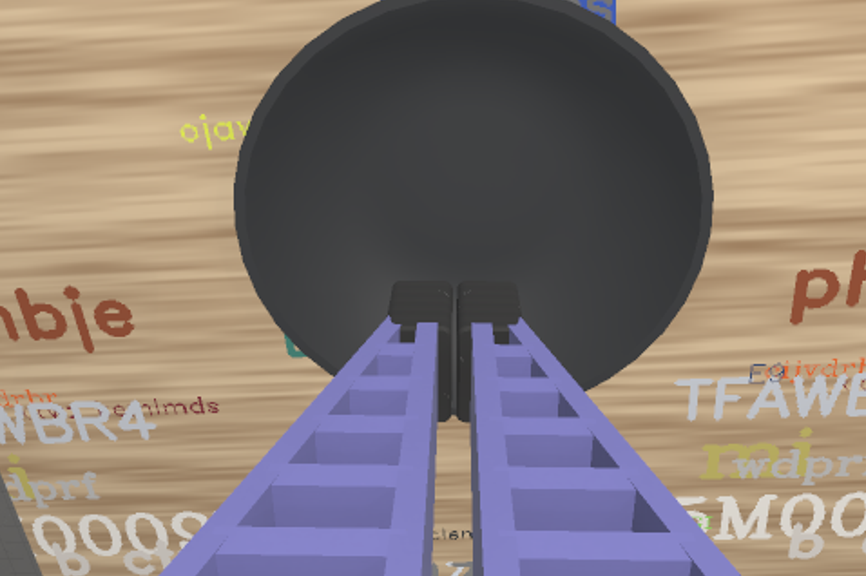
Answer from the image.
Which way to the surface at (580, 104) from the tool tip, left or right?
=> That's right.
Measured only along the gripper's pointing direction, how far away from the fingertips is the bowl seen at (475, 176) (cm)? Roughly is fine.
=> 9 cm from the fingertips.
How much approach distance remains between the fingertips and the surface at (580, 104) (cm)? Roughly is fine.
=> Looks like 8 cm.
